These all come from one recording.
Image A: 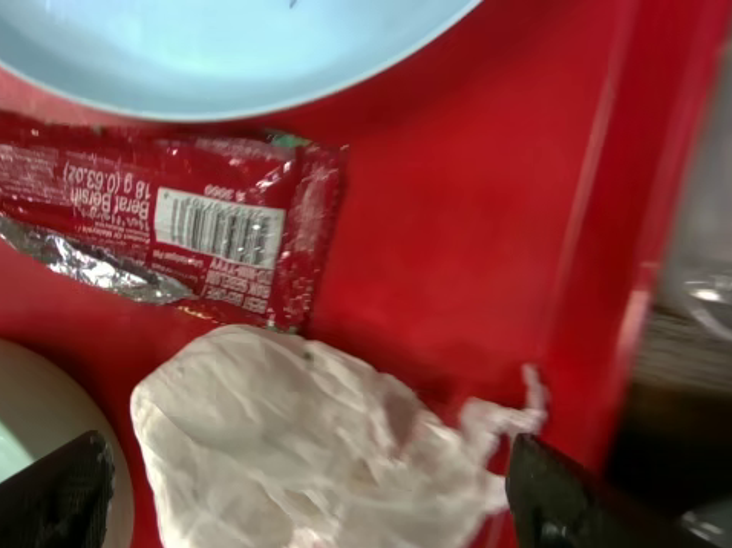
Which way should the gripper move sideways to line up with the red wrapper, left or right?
Left

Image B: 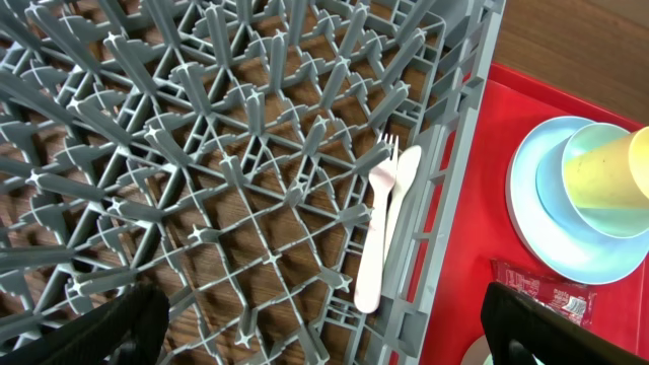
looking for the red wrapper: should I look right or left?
Right

